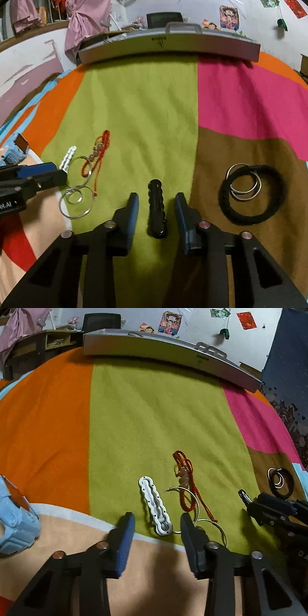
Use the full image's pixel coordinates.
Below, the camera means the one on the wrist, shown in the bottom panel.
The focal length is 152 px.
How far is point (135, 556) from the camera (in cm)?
9.8
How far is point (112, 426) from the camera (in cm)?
14.8
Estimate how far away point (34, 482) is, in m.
0.10
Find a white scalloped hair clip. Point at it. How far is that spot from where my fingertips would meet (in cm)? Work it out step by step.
Where the fingertips would meet: pixel (157, 517), depth ≈ 13.1 cm
White scalloped hair clip: pixel (156, 507), depth ≈ 12.9 cm
Forward = object depth - fingertip depth = 12.9 - 13.1 = -0.2 cm
Right of the fingertips ≈ -0.1 cm
Down from the fingertips ≈ -0.9 cm
Distance = sqrt(forward^2 + right^2 + down^2) = sqrt((-0.2)^2 + (-0.1)^2 + (-0.9)^2) = 0.9 cm
